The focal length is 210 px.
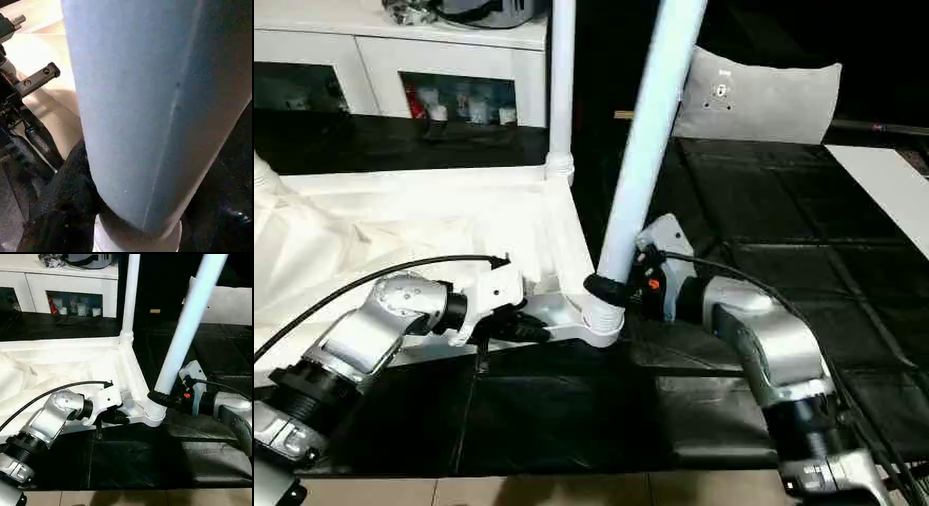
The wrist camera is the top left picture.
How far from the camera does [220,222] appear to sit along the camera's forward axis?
0.069 meters

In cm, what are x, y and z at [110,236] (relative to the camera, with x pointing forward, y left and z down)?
(9.3, 0.7, 5.0)

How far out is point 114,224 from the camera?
0.280 ft

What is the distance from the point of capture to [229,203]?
0.221ft

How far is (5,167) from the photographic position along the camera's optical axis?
0.240 m

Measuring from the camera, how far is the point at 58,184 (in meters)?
0.074

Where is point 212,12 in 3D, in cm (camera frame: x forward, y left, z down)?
(3.3, -1.4, -1.8)

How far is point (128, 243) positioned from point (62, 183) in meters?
0.041

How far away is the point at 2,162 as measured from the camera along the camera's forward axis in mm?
246

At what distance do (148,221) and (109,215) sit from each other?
0.018 m

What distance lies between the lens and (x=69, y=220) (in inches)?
2.53

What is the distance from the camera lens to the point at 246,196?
6.9cm

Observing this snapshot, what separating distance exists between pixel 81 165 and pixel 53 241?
3.0 centimetres

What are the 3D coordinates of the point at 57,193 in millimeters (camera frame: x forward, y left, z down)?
(70, 23, 23)

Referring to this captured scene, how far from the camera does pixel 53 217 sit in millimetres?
62
